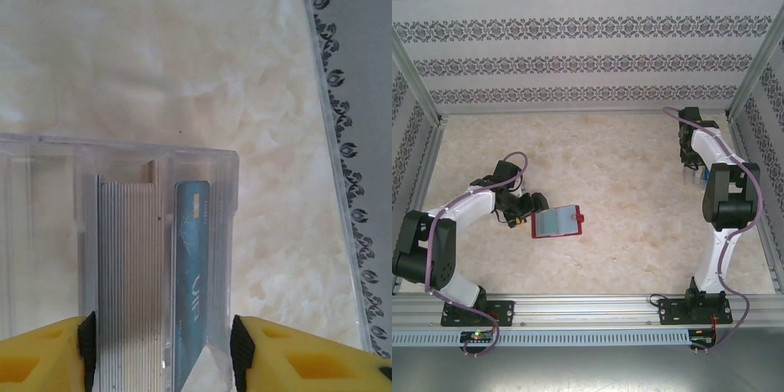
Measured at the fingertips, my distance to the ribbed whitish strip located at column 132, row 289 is 16 mm.
